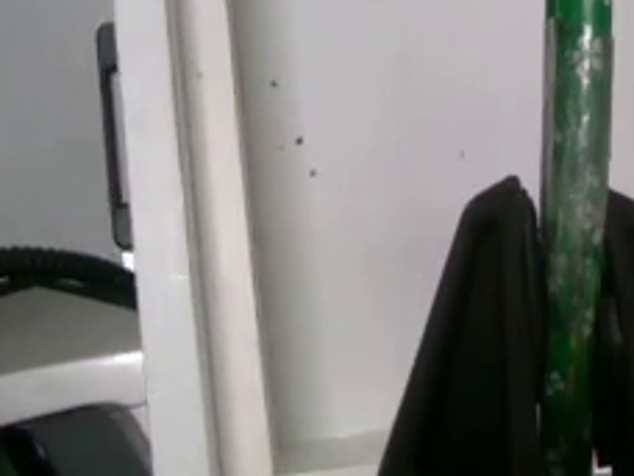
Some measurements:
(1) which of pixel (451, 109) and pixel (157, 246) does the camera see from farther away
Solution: Pixel (451, 109).
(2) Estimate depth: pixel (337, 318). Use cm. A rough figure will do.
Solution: About 48 cm.
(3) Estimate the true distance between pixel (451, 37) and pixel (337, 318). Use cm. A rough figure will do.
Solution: About 17 cm.
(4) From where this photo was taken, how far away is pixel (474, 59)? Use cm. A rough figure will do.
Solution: About 50 cm.
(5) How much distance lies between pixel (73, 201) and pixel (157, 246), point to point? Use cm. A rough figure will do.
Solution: About 59 cm.
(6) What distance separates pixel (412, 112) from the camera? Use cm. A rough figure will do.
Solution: About 49 cm.
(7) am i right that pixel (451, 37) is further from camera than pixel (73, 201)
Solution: No.
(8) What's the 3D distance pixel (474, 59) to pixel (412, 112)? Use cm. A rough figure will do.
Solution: About 5 cm.
